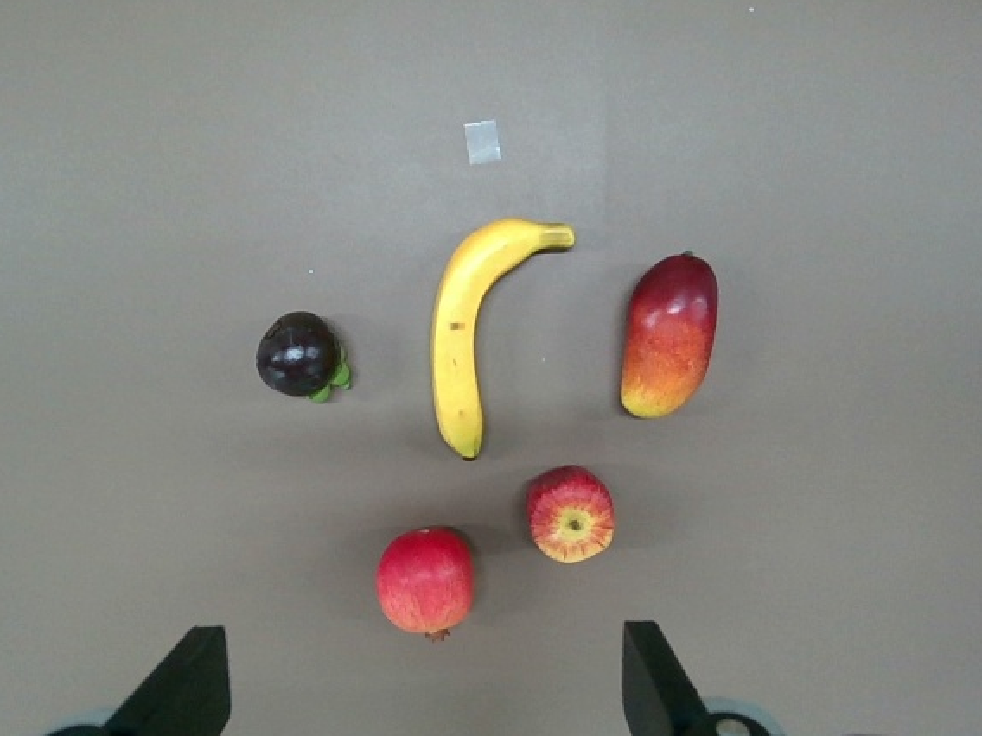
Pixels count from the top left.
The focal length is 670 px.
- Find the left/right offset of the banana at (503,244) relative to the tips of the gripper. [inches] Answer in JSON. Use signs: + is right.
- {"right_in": 1.3}
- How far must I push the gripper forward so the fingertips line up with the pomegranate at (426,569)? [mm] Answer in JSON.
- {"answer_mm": 319}
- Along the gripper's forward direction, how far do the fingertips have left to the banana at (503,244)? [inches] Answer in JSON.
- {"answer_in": 12.9}
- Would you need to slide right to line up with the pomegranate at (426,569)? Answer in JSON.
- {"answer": false}
